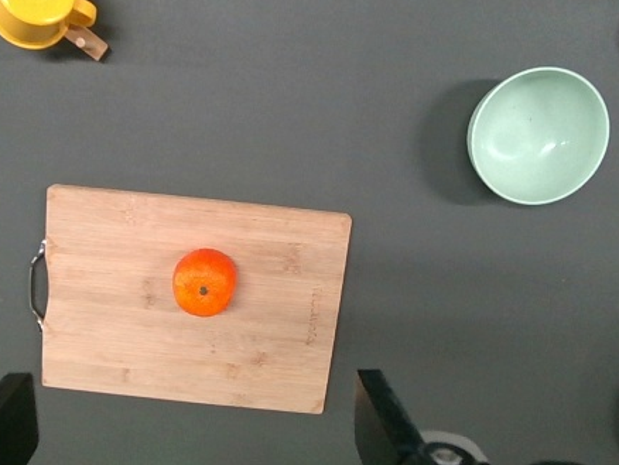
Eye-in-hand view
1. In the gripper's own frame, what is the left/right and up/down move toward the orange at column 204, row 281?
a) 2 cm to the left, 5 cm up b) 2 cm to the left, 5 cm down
b
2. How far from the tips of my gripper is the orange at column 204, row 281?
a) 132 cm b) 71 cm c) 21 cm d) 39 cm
d
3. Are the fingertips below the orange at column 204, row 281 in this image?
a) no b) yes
b
